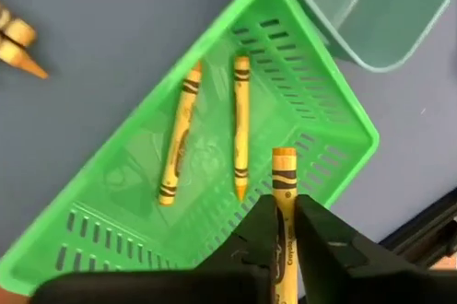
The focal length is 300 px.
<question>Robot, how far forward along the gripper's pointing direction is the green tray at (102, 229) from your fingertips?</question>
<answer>Estimated 0.043 metres.</answer>
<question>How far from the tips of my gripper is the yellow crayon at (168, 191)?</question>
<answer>Approximately 0.088 metres.</answer>
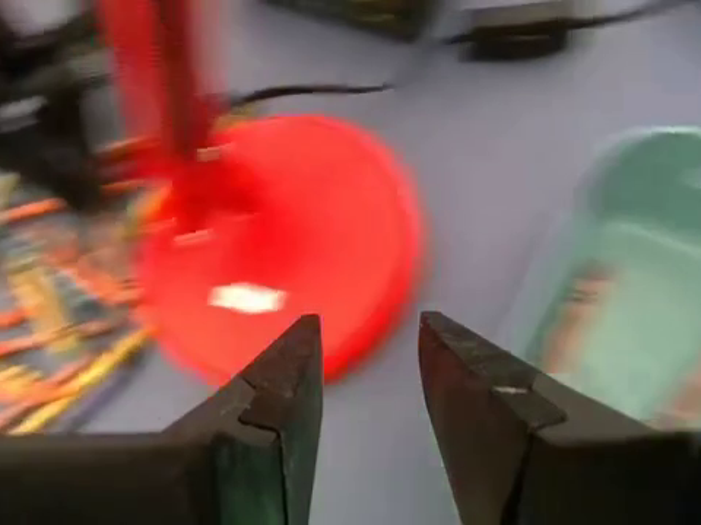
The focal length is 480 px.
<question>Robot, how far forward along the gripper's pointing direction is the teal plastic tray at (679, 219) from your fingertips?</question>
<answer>Estimated 0.102 metres.</answer>
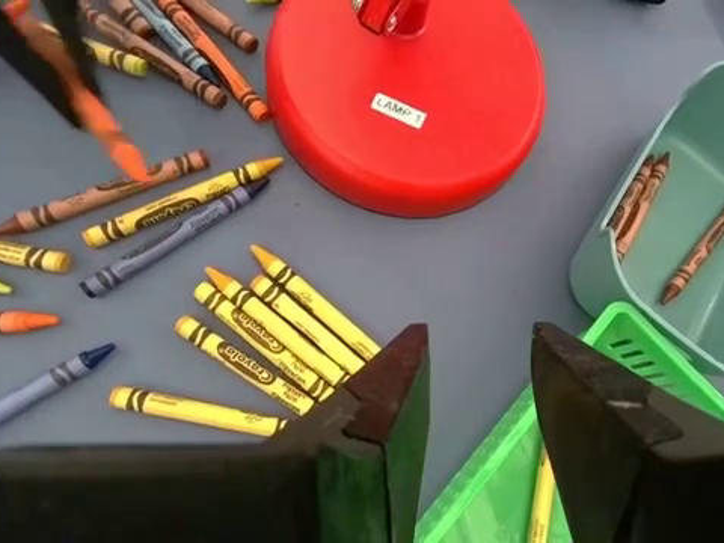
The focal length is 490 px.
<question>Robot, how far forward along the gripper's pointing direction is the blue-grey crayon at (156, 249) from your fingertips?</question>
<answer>Estimated 0.111 metres.</answer>
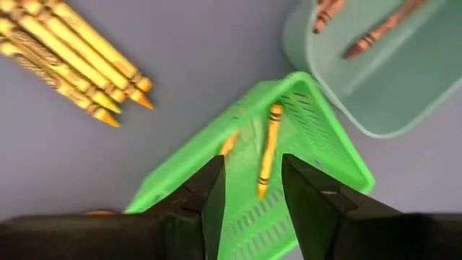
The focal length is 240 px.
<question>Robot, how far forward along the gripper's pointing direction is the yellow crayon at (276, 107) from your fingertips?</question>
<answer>Estimated 0.087 metres.</answer>
